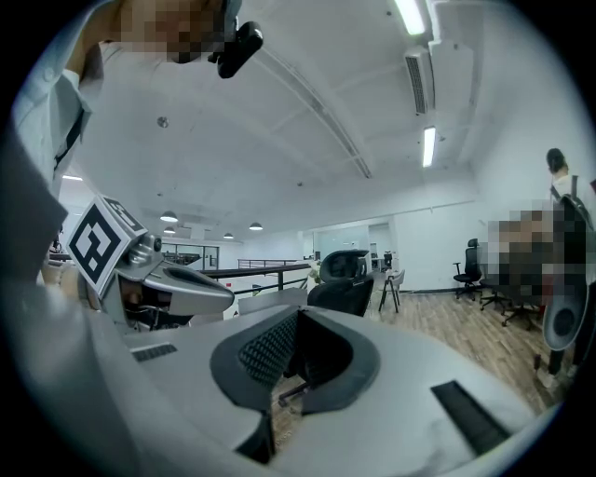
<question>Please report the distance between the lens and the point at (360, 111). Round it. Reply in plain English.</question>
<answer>The depth is 1.8 metres.</answer>
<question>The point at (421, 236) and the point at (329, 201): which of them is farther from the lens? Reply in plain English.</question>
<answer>It's the point at (329, 201).</answer>
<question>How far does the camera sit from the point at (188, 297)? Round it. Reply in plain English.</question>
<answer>0.1 metres or so.</answer>
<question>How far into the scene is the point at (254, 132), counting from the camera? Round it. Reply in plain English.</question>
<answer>About 2.3 metres from the camera.</answer>
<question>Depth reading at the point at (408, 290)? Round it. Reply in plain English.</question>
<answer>Its depth is about 2.9 metres.</answer>
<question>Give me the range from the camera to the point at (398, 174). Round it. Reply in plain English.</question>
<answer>It's roughly 3.2 metres from the lens.</answer>
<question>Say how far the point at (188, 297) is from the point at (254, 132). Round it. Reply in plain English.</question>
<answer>~3.1 metres</answer>
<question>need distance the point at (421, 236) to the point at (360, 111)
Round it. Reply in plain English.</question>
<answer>Best guess: 3.1 metres.</answer>
